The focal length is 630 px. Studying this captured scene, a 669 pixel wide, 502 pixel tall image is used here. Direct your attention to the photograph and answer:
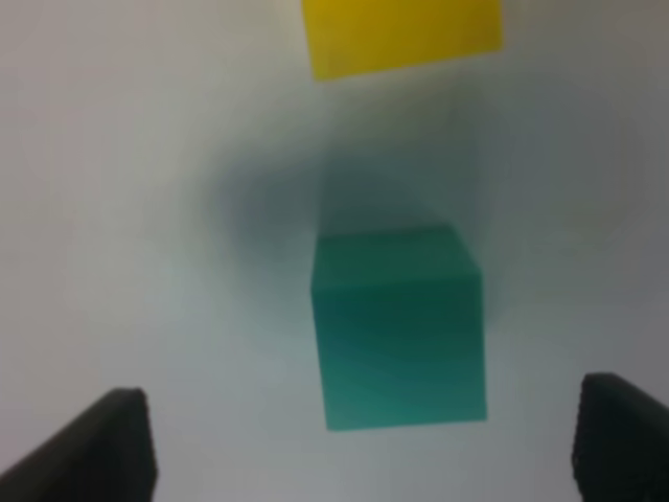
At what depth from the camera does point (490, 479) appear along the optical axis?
0.659ft

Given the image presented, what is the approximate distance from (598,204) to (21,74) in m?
0.16

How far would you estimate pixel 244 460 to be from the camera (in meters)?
0.20

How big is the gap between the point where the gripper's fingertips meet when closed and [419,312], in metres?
0.04

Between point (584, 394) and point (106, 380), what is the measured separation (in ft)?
0.45

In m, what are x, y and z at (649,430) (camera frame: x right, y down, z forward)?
(0.045, 0.026, 0.093)

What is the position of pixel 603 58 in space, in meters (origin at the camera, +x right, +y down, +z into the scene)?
(0.069, -0.050, 0.167)

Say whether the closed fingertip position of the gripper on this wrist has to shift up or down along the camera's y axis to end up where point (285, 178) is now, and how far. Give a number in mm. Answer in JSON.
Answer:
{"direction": "up", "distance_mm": 50}

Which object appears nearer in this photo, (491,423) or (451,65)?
(451,65)

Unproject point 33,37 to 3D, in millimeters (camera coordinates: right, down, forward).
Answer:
(-78, -55, 165)

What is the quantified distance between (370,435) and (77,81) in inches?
5.15

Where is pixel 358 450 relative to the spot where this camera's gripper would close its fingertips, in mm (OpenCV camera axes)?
(4, 31, 78)

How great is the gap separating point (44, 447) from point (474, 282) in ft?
0.31

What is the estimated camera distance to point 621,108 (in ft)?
0.56

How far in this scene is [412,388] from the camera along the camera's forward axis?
152mm

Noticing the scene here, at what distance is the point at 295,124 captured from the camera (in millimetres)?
171

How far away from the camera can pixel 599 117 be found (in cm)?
17.1

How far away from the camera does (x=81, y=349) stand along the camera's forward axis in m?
0.19

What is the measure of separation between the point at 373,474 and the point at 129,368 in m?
0.08

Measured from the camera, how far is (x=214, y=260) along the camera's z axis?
181 millimetres

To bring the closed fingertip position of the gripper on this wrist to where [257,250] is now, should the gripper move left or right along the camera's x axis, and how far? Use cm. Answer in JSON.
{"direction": "left", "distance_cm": 2.5}

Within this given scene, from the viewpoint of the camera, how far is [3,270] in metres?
0.18

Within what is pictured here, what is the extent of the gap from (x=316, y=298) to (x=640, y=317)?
10.1 cm

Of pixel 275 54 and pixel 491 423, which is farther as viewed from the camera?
pixel 491 423

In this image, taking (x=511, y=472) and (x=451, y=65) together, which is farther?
(x=511, y=472)
